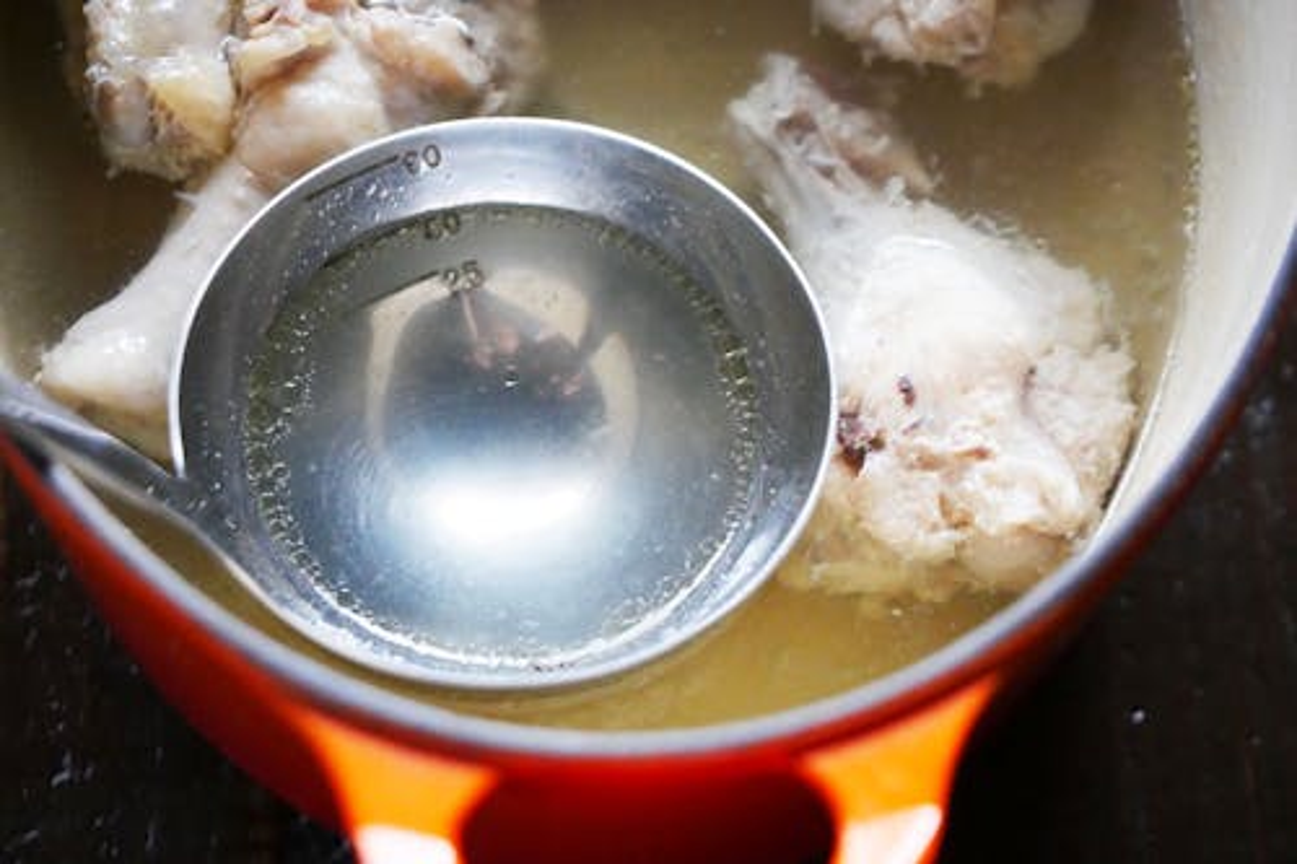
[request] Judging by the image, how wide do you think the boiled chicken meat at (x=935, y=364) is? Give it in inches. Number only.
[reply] 1.6
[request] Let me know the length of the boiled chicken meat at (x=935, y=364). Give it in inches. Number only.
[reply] 3.3
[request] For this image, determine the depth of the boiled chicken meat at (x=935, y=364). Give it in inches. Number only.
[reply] 15.6
